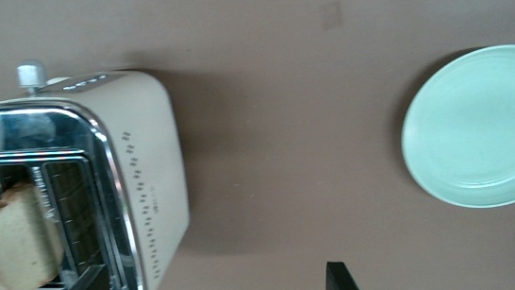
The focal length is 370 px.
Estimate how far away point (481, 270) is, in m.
0.506
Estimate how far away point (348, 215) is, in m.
0.505
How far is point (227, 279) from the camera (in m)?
0.567
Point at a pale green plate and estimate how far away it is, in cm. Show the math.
Position in the image: (472, 131)
Opposite edges: (472, 52), (472, 206)
Size in the image = 206 - 52 = 154 px
Real size ~ 19.0 cm
Distance = focal length * real size / size in the image = 370 * 19.0 / 154 = 45.6 cm
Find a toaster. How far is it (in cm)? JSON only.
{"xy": [92, 138], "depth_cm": 30.9}
